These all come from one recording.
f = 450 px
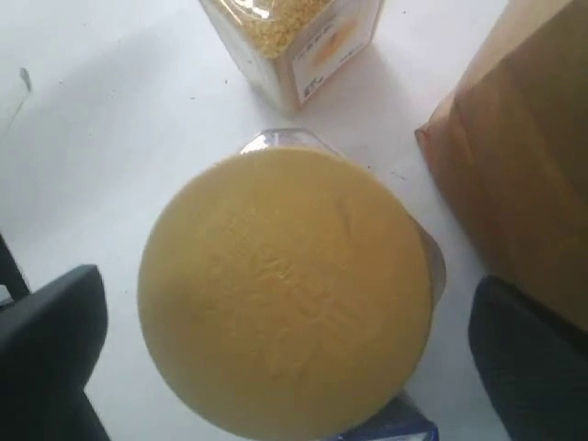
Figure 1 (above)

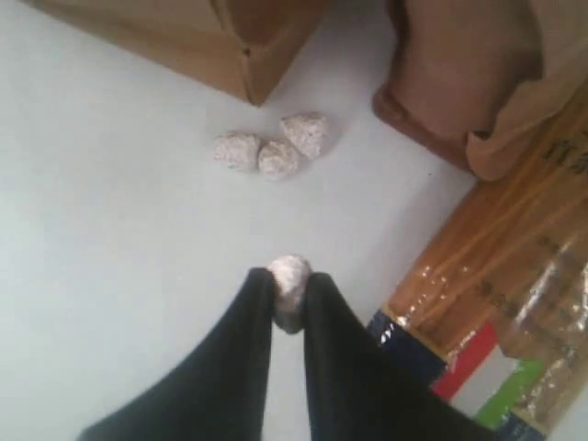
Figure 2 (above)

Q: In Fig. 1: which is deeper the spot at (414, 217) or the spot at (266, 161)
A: spot at (414, 217)
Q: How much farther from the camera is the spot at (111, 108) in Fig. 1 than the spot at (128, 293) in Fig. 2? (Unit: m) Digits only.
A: 0.110
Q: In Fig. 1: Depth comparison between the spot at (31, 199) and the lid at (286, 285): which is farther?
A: spot at (31, 199)
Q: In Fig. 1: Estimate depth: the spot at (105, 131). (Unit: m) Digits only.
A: 0.310
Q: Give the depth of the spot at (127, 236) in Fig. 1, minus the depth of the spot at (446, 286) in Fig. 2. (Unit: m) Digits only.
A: 0.123
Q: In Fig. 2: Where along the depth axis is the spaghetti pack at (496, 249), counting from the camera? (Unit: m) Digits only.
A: 0.177
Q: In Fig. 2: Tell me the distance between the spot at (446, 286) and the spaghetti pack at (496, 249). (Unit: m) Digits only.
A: 0.024
